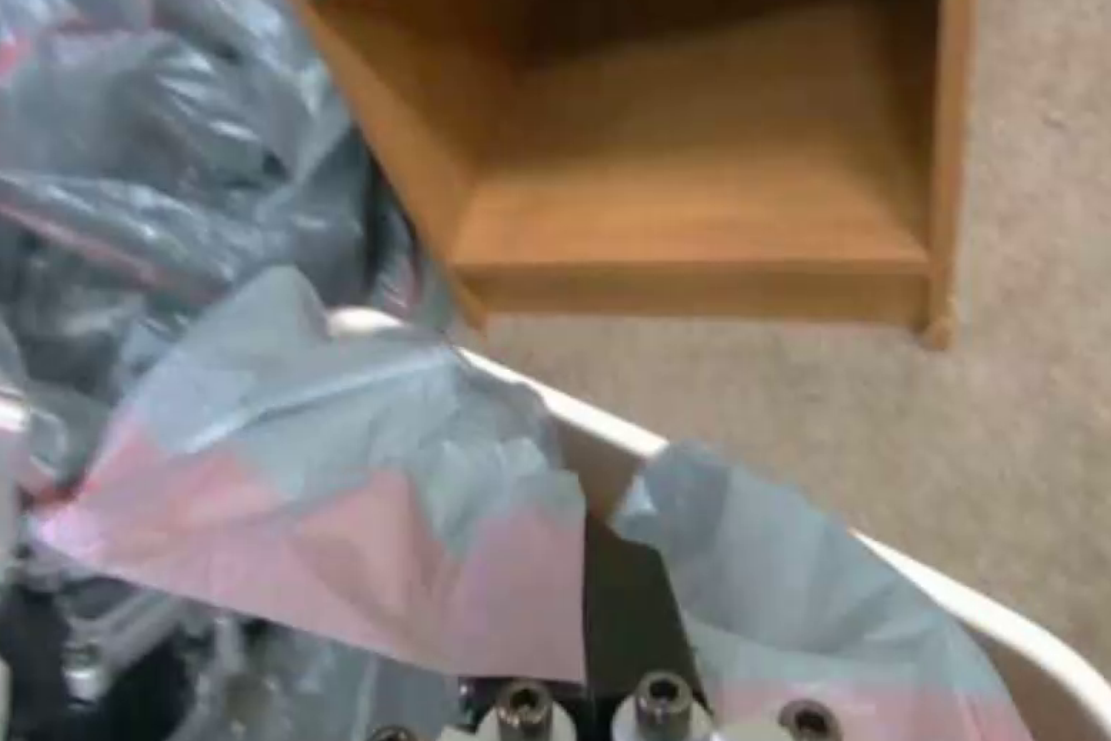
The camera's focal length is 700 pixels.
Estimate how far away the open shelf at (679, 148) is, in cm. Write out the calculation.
Actual size ≈ 40.7 cm
Opposite edges: (374, 148), (966, 148)
Size in the image = 966 − 374 = 592 px
Distance = focal length × actual size ÷ size in the image = 700 × 40.7 ÷ 592 = 48.1 cm
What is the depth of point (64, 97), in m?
0.551
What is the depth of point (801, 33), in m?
0.556
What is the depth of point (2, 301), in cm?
63.8
